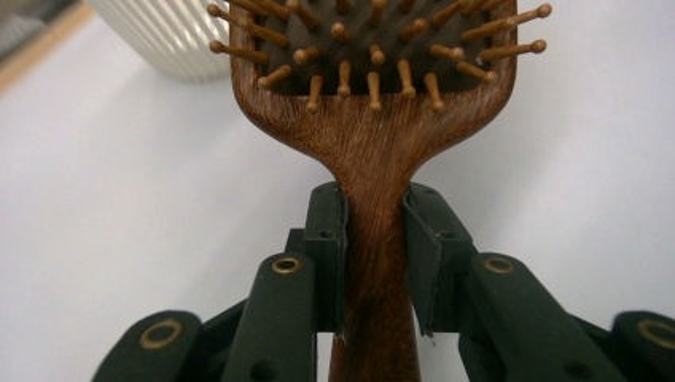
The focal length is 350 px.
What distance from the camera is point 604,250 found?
0.473 feet

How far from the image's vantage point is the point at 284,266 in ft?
0.230

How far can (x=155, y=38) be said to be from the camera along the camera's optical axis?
21.6cm

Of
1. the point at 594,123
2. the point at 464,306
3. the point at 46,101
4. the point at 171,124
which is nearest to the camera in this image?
the point at 464,306

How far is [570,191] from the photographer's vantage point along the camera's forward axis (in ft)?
0.518

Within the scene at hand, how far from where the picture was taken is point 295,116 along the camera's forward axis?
0.084 metres

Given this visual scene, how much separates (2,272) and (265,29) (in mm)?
250

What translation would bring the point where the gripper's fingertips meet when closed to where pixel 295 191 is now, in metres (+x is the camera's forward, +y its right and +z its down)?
(0.078, -0.033, -0.007)

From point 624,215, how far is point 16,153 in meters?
0.391

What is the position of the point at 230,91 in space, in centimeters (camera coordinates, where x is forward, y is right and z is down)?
(24.0, -7.5, -6.9)

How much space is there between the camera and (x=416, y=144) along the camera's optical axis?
84mm

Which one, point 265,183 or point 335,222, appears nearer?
point 335,222

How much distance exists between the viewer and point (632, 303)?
0.134m

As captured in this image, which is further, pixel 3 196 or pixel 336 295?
pixel 3 196

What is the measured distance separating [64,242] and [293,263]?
0.217 metres

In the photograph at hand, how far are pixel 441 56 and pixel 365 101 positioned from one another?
2.0 cm

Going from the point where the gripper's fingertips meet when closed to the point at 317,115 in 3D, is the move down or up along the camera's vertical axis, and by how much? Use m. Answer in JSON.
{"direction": "up", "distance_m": 0.026}

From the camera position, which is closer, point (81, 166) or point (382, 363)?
point (382, 363)

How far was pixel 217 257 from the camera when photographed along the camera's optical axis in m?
0.185

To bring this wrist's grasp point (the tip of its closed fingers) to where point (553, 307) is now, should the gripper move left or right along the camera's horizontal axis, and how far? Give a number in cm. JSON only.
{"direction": "right", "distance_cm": 2.5}

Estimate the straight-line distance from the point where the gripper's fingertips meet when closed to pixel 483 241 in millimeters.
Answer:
73

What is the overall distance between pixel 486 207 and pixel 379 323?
10.4 centimetres

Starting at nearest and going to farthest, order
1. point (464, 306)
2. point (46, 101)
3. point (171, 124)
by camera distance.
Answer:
1. point (464, 306)
2. point (171, 124)
3. point (46, 101)

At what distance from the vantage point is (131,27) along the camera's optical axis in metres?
0.211

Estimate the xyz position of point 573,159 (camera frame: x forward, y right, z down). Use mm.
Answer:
(164, 113, -15)

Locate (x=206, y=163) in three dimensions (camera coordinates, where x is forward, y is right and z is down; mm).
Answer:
(216, -83, -18)

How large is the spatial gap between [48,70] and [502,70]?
15.05 inches
